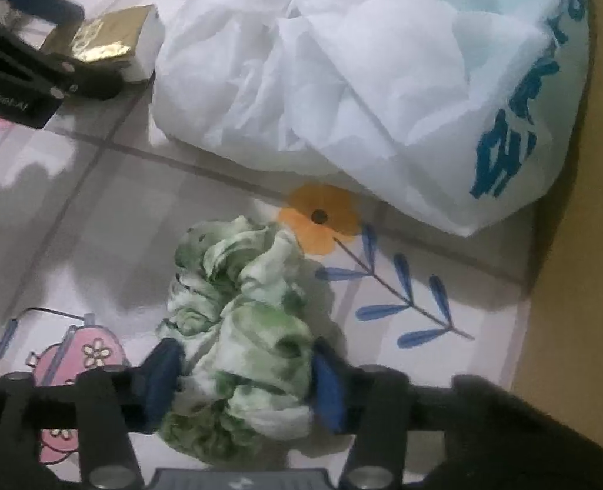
pixel (65,42) distance from lens: 210 mm.
pixel (584,193) depth estimate: 137 mm.
camera range gap pixel (353,228) over pixel (189,386): 77 mm.
